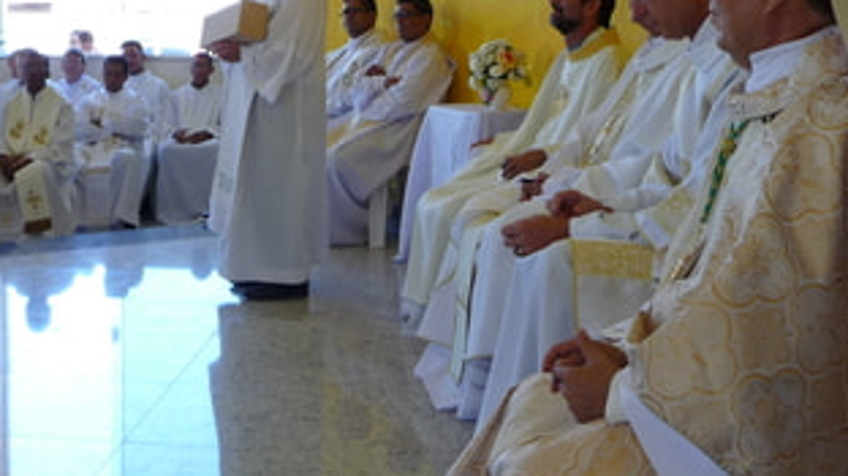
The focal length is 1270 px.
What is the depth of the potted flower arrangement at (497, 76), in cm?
609.4
